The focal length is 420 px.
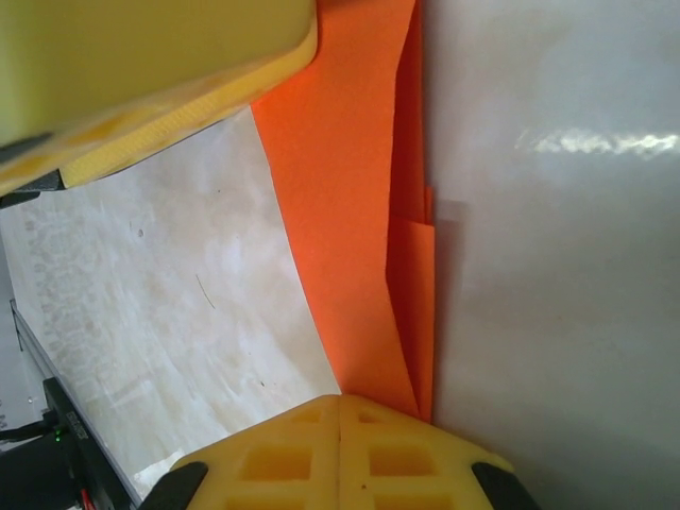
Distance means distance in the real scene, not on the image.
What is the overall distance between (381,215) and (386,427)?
3.8 centimetres

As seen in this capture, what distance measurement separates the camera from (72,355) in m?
0.312

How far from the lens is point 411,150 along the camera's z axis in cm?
6.8

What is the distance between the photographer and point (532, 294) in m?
0.062

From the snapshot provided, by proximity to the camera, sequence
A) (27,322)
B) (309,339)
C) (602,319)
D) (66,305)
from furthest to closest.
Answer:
(27,322) > (66,305) > (309,339) > (602,319)

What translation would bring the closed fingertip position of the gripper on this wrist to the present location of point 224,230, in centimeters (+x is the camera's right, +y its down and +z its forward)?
(-3.4, -4.4, 2.7)

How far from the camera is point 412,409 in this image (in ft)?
0.259

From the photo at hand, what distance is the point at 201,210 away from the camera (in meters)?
0.127

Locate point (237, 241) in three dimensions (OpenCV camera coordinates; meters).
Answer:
(-0.029, -0.005, 0.116)

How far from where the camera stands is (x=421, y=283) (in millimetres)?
72

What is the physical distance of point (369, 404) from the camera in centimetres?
8.4

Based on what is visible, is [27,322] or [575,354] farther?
[27,322]

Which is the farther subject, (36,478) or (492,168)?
(36,478)

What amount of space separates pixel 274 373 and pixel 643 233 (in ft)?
0.302

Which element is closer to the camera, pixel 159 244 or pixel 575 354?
pixel 575 354

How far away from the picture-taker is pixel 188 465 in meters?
0.062

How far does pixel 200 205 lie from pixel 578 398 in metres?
0.109

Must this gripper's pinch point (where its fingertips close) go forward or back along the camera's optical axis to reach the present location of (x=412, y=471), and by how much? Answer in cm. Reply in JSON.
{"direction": "back", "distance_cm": 2.2}

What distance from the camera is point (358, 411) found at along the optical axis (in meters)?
0.081

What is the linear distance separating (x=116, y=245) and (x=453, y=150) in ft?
0.569

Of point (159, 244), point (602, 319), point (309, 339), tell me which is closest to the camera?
point (602, 319)

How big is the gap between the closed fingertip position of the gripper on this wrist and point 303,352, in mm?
19

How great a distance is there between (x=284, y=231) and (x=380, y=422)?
49 mm

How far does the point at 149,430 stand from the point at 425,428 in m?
0.185

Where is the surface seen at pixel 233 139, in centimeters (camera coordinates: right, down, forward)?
(-2.8, -3.1, 10.8)

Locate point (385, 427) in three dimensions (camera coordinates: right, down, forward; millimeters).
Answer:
(8, 30, 75)

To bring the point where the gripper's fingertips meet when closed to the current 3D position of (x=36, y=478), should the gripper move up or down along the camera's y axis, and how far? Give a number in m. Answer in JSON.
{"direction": "down", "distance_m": 0.128}
